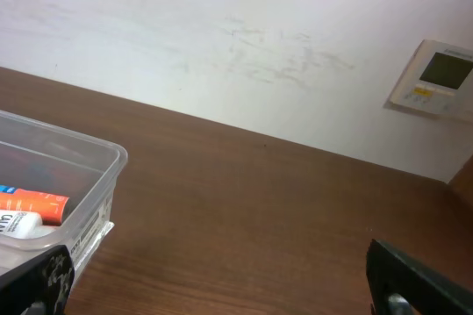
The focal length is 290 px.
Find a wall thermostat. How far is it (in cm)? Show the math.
Position in the image: (445, 74)
Edge pixels: (439, 114), (455, 47)
Apparent size = sqrt((455 - 439)^2 + (114 - 47)^2) = 69 px
Actual size ≈ 13.1 cm
Depth = focal length * actual size / apparent size = 290 * 13.1 / 69 = 55.1 cm
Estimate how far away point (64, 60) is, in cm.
59.2
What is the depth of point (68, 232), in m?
0.178
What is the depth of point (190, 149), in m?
0.502
